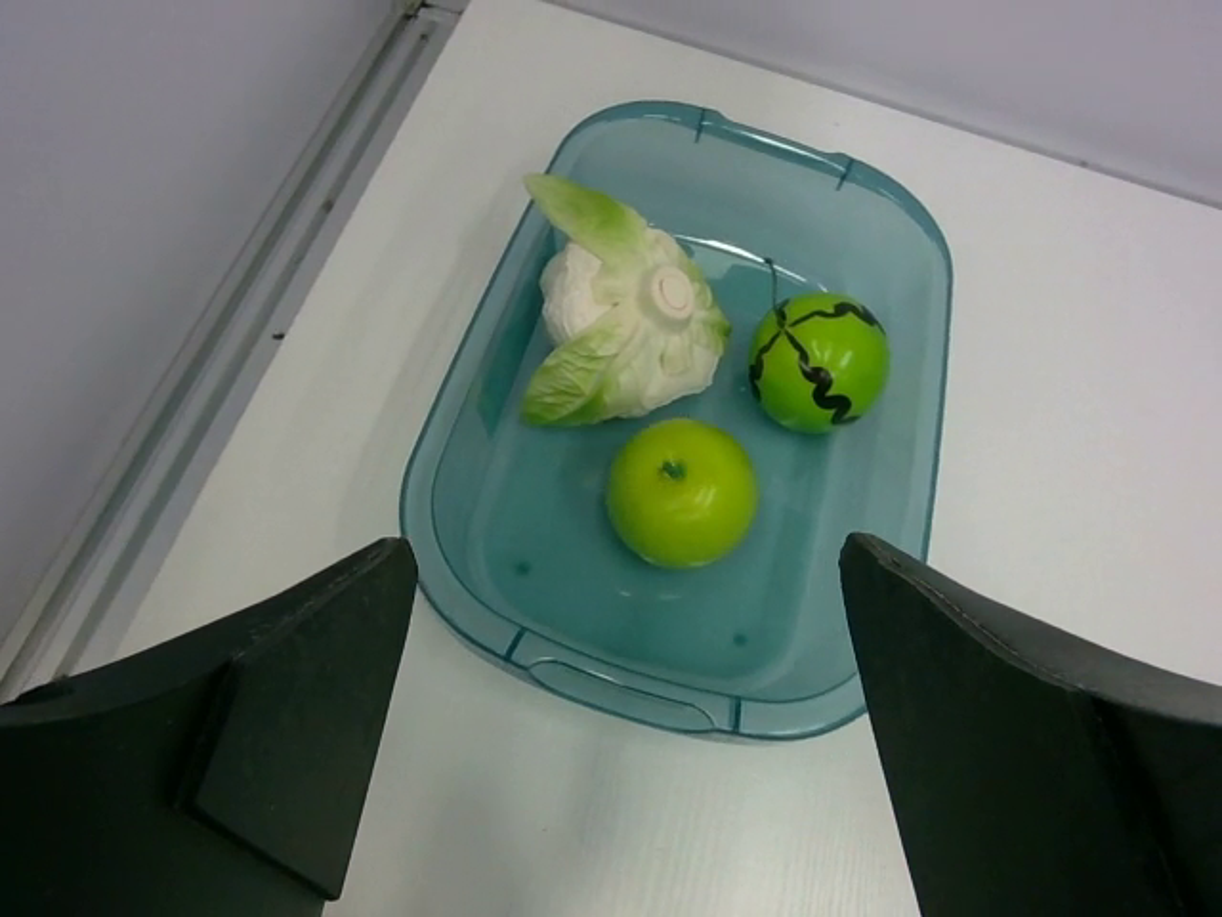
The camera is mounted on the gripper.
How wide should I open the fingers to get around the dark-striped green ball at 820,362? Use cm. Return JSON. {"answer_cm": 7.8}
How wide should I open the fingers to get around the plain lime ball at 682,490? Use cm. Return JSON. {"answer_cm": 7.9}
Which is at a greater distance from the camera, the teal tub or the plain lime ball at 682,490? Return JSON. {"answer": "teal tub"}
